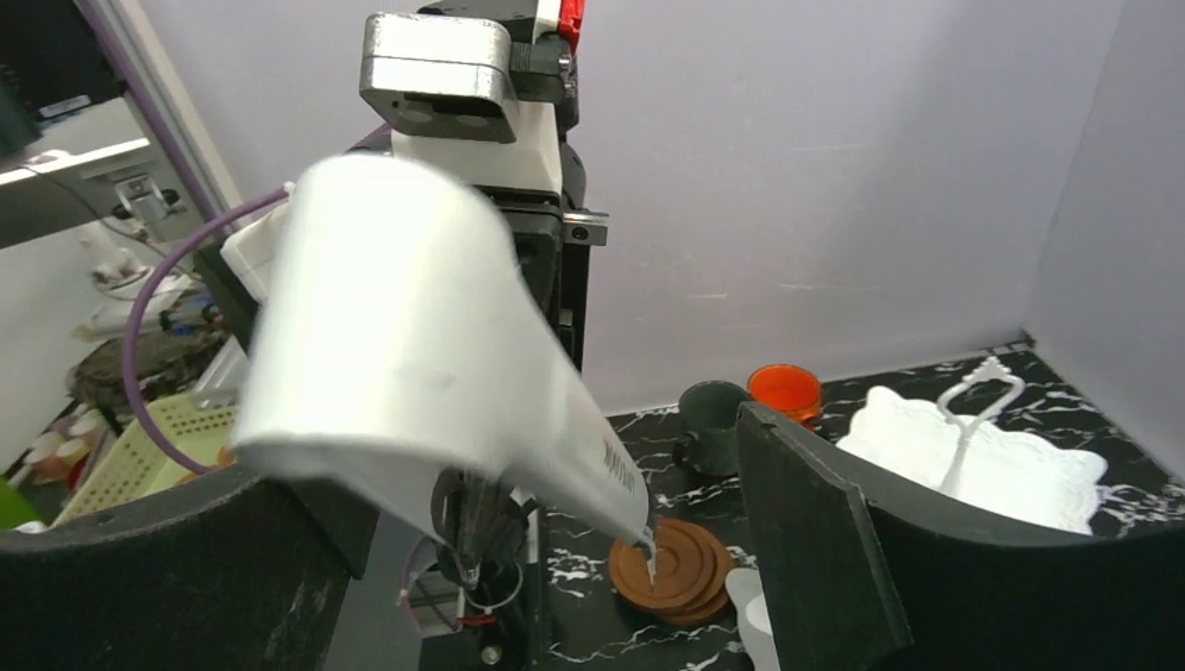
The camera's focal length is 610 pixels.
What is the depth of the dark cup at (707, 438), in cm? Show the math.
True size ≈ 11.8 cm
Edges: (701, 474), (718, 380)
Size in pixels = √((718 − 701)² + (474 − 380)²) = 96 px
Depth = focal length × true size ÷ size in pixels = 610 × 11.8 ÷ 96 = 75.0 cm
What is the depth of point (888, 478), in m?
0.093
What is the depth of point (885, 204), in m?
0.771
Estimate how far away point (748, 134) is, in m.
0.707
